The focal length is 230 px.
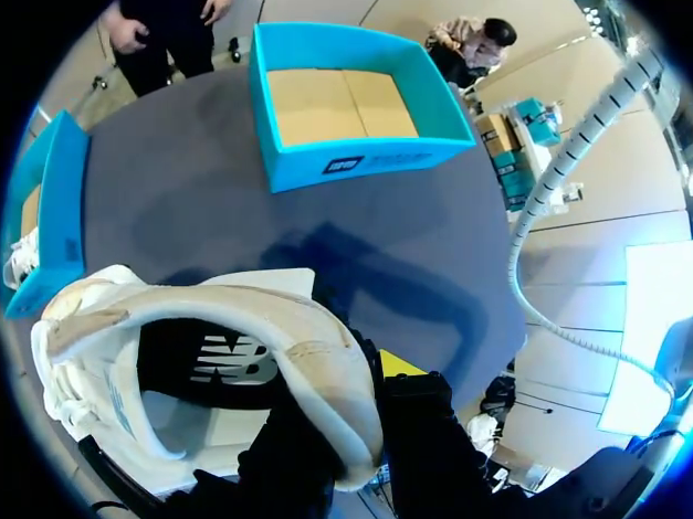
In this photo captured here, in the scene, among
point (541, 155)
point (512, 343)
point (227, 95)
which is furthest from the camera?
point (541, 155)

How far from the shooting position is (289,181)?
0.332 meters

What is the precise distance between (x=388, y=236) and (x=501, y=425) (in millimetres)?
2682

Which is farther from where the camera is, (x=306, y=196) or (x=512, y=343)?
(x=512, y=343)

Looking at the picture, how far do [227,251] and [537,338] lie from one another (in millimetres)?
2274

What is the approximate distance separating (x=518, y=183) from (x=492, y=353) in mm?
1219

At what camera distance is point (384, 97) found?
45.7cm

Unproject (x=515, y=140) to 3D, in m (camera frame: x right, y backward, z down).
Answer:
(1.147, -1.140, -0.844)

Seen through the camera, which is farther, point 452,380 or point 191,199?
point 452,380

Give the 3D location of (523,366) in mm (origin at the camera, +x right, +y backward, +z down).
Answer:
(1661, -1562, 1013)

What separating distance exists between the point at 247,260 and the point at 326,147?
0.206 metres

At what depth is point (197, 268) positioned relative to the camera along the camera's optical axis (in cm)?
31.0

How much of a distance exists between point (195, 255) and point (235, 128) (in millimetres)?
233

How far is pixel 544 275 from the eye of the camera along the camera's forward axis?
141.6 cm

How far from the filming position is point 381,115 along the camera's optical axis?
0.449 meters

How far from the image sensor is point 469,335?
20.01 inches

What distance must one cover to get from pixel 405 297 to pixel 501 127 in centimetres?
149.9

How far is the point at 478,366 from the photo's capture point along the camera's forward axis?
51.9cm

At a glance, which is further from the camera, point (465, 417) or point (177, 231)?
point (465, 417)

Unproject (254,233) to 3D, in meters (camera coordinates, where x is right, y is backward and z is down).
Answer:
(-0.146, -0.348, -0.041)

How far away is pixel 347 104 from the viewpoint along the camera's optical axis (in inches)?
16.52

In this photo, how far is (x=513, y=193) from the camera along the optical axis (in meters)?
1.228

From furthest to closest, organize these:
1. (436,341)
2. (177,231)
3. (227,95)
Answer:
(436,341), (227,95), (177,231)
